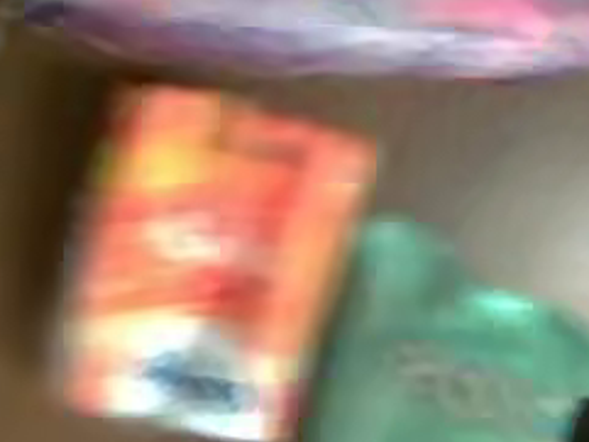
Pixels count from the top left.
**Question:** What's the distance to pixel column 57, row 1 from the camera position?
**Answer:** 142 mm

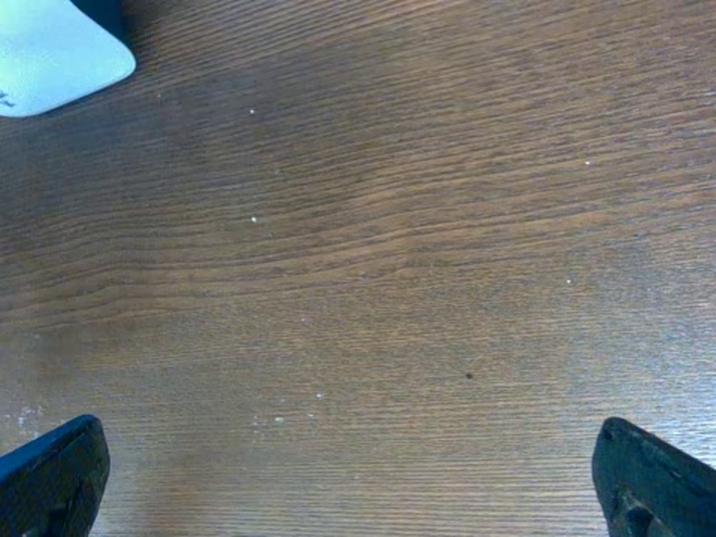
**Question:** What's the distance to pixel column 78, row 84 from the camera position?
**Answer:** 224 mm

